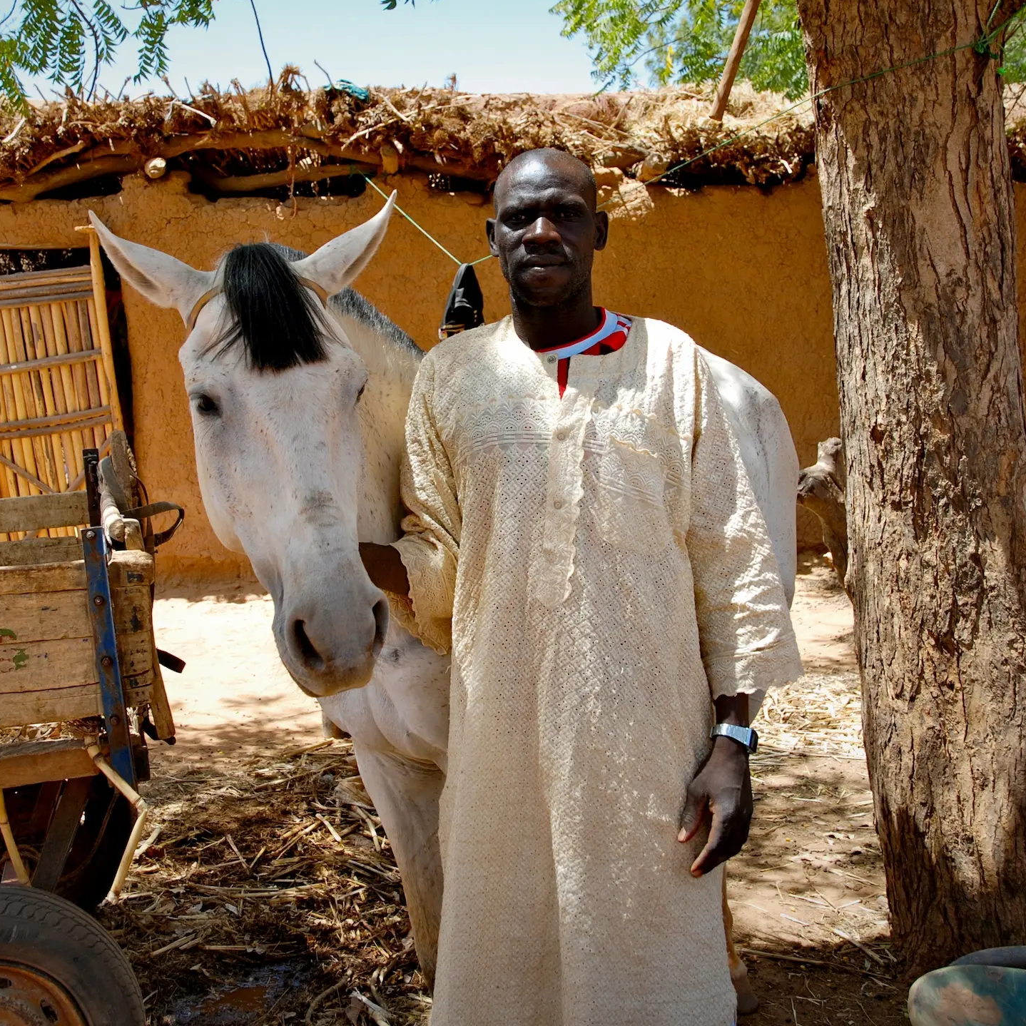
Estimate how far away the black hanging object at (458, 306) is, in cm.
331.6
